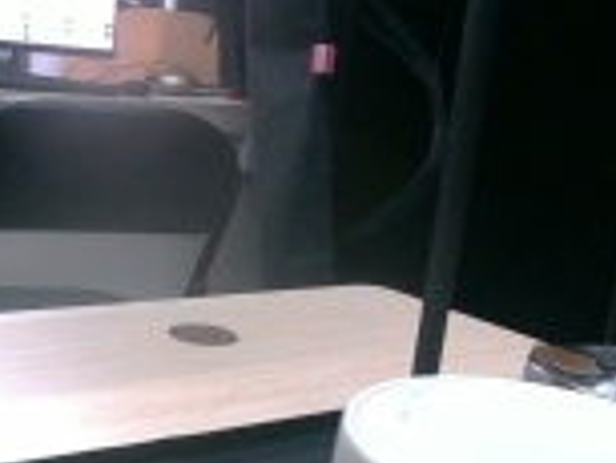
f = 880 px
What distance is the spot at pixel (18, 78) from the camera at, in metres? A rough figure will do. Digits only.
2.0
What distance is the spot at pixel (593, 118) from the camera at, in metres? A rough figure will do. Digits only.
1.7
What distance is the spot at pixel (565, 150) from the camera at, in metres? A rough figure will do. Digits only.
1.7
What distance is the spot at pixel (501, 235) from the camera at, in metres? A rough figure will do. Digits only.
1.8
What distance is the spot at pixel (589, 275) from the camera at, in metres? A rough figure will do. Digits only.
1.7
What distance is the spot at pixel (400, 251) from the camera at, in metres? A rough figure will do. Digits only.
1.9
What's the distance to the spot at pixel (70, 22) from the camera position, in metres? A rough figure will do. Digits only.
2.1
